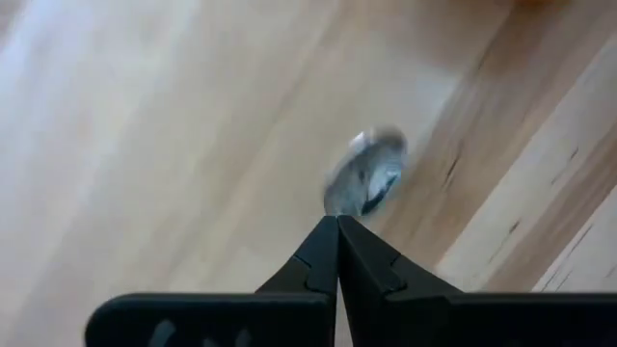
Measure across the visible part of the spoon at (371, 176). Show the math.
Physical size: about 2.8 cm
Edge pixels: (343, 161), (392, 188)
Apparent size = sqrt((392 - 343)^2 + (188 - 161)^2) = 56 px
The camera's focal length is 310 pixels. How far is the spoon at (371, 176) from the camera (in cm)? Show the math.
Depth = focal length * physical size / apparent size = 310 * 2.8 / 56 = 15.5 cm
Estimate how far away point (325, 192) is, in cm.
16.2
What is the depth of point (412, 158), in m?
0.16
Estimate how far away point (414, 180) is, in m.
0.16
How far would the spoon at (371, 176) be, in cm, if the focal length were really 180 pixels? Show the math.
Depth = focal length * physical size / apparent size = 180 * 2.8 / 56 = 9.0 cm
